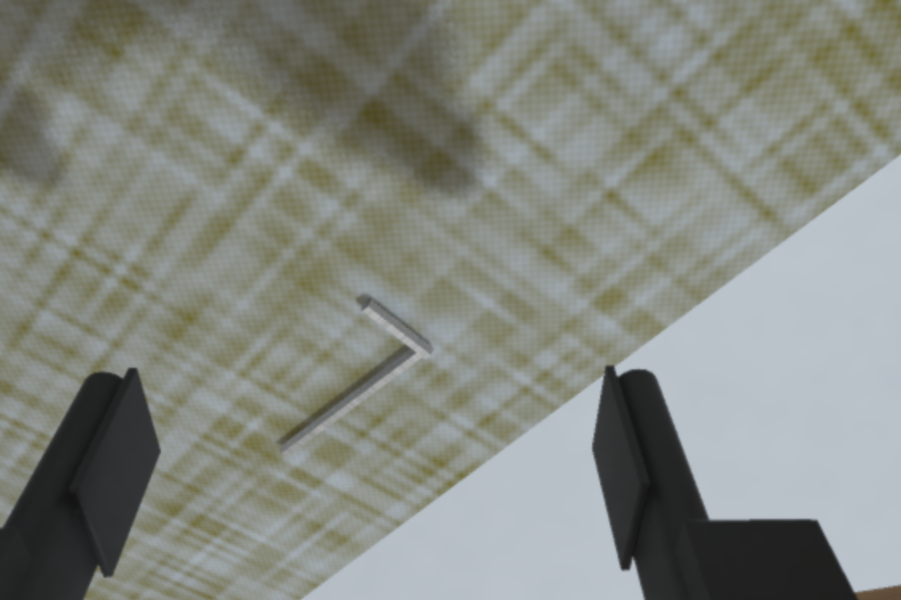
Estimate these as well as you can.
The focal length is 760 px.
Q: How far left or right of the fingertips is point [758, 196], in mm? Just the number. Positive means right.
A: +91
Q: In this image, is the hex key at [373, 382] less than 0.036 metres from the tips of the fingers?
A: Nope.
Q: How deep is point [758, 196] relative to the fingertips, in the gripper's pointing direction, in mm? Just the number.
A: 59
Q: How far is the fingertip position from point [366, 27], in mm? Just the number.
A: 81
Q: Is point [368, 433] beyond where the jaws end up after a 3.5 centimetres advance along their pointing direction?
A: Yep.
